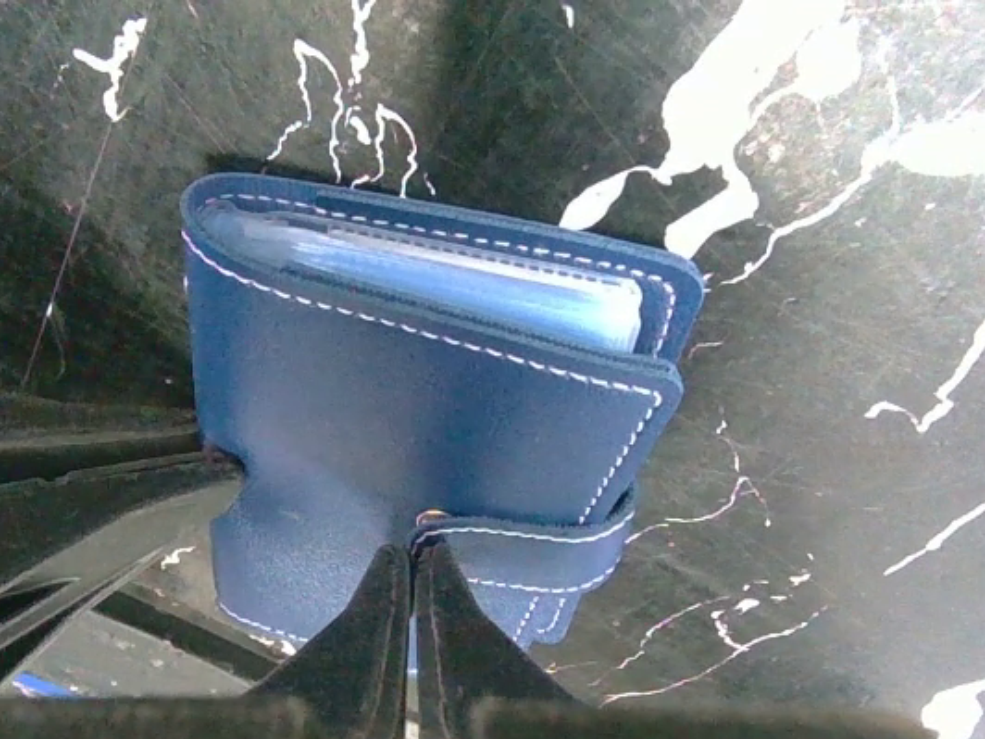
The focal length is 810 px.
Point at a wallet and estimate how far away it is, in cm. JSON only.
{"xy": [441, 343], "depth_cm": 11.6}
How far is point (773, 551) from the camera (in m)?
0.157
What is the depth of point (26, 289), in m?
0.144
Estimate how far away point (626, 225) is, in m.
0.114
